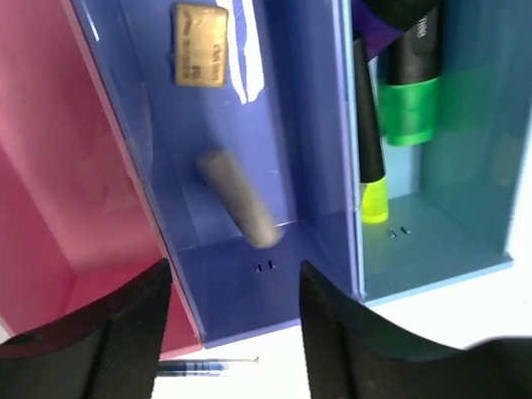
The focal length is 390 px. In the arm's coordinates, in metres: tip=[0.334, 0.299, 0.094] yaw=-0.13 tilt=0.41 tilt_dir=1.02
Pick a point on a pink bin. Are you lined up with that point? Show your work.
Pink bin: at (20, 146)
Going straight down, the gripper lands at: (216, 192)
Error right in the image ≈ -0.093 m
Error up in the image ≈ 0.027 m
Image right, in the arm's axes = (cos(yaw), sin(yaw)) = (cos(-0.13), sin(-0.13)) = (0.992, -0.130)
Image up, in the arm's axes = (-sin(yaw), cos(yaw)) = (0.130, 0.992)
Move = error right × image right + error up × image up = -0.093 × (0.992, -0.130) + 0.027 × (0.130, 0.992) = (-0.089, 0.039) m
Goal = tip + move = (0.334, 0.299) + (-0.089, 0.039) = (0.245, 0.338) m
Distance to move = √((-0.089)² + 0.039²) = 0.097 m
Lined up (within 0.02 m)? 0.097 ≥ 0.02, so no
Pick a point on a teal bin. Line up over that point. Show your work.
Teal bin: at (471, 177)
Going straight down, the gripper lands at: (216, 192)
Error right in the image ≈ 0.124 m
Error up in the image ≈ 0.013 m
Image right, in the arm's axes = (cos(yaw), sin(yaw)) = (cos(-0.13), sin(-0.13)) = (0.992, -0.130)
Image up, in the arm's axes = (-sin(yaw), cos(yaw)) = (0.130, 0.992)
Move = error right × image right + error up × image up = 0.124 × (0.992, -0.130) + 0.013 × (0.130, 0.992) = (0.125, -0.003) m
Goal = tip + move = (0.334, 0.299) + (0.125, -0.003) = (0.459, 0.296) m
Distance to move = √(0.125² + (-0.003)²) = 0.125 m
Lined up before the move (within 0.02 m)? 0.125 ≥ 0.02, so no
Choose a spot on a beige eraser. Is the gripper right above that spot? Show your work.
Beige eraser: at (201, 56)
Going straight down, the gripper lands at: (216, 192)
Error right in the image ≈ -0.004 m
Error up in the image ≈ 0.068 m
Image right, in the arm's axes = (cos(yaw), sin(yaw)) = (cos(-0.13), sin(-0.13)) = (0.992, -0.130)
Image up, in the arm's axes = (-sin(yaw), cos(yaw)) = (0.130, 0.992)
Move = error right × image right + error up × image up = -0.004 × (0.992, -0.130) + 0.068 × (0.130, 0.992) = (0.005, 0.068) m
Goal = tip + move = (0.334, 0.299) + (0.005, 0.068) = (0.339, 0.367) m
Distance to move = √(0.005² + 0.068²) = 0.068 m
Lined up (within 0.02 m)? 0.068 ≥ 0.02, so no
